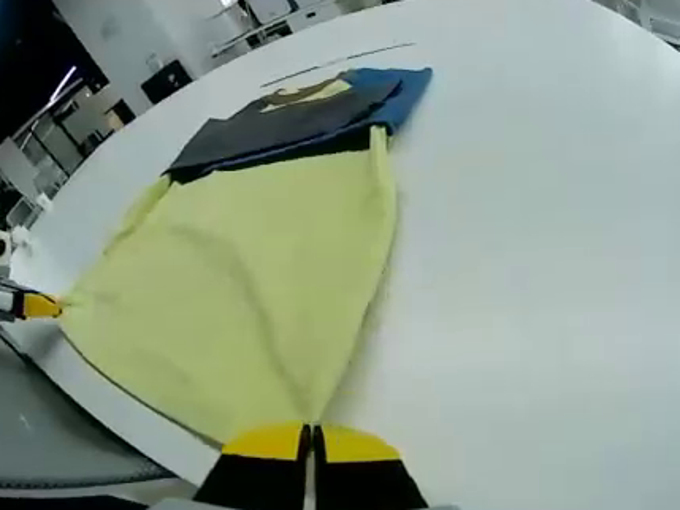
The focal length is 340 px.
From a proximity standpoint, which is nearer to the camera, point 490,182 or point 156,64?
point 490,182

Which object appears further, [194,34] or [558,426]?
[194,34]

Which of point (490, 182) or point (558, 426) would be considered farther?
point (490, 182)

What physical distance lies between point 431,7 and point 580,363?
82.6 centimetres

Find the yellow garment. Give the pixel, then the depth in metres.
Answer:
(240, 292), 0.201 metres

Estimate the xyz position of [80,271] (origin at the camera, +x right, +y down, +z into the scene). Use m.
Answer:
(-0.361, 0.020, 0.363)

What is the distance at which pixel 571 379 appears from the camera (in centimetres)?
10.2

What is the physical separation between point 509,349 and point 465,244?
2.43 inches

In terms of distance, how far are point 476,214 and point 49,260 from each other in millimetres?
756

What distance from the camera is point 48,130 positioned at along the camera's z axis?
379.0cm

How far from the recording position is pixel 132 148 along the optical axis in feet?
2.546

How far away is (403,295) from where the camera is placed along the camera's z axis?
15.9 cm

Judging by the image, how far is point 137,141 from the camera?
2.680 ft

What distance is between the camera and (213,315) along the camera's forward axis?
0.197 meters

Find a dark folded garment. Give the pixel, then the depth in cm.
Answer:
(294,114), 35.4 cm

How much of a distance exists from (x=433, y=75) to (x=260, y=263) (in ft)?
0.923

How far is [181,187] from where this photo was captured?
0.358m

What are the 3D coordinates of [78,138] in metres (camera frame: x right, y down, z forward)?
(-4.492, -2.130, 4.245)

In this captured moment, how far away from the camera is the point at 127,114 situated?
2.858 m
